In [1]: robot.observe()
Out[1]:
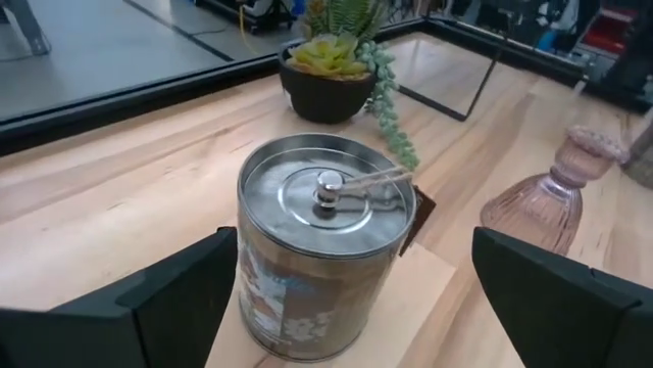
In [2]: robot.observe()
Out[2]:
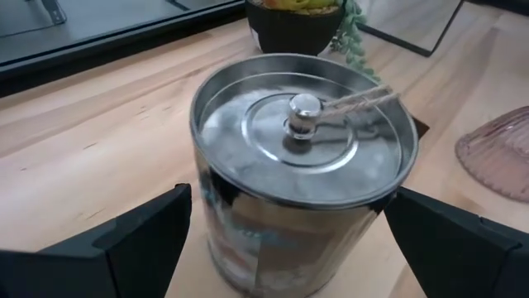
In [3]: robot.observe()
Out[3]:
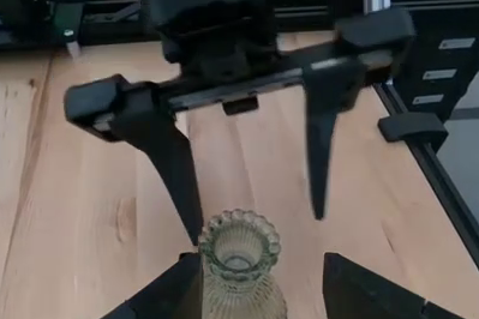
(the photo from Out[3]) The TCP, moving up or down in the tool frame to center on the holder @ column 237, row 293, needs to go six centimetres down.
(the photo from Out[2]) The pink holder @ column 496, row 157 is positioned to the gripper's right.
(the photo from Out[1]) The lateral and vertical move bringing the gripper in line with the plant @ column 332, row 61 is one centimetre to the left and six centimetres up.
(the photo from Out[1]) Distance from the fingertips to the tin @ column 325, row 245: two centimetres.
